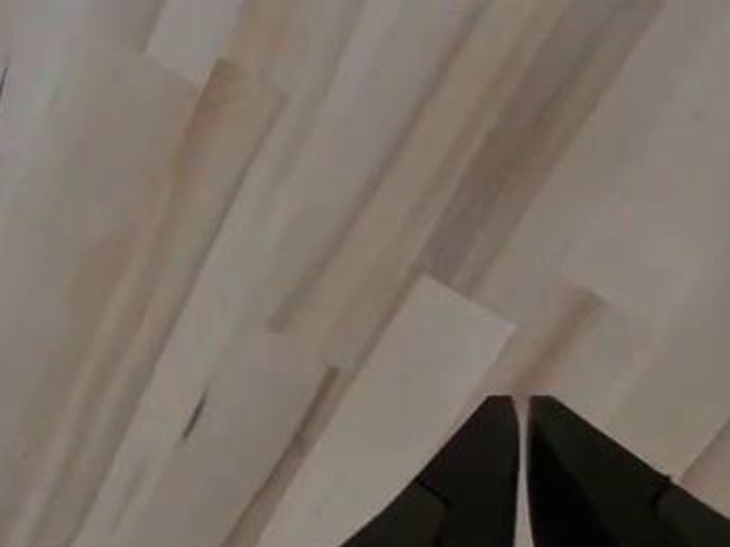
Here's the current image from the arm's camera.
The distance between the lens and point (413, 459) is 27 cm.
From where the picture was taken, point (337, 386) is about 27 cm away.
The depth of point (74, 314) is 28 cm.
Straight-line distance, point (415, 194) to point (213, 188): 7 cm.
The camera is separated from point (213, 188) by 25 cm.
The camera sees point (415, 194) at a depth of 24 cm.
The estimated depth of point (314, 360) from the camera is 27 cm.
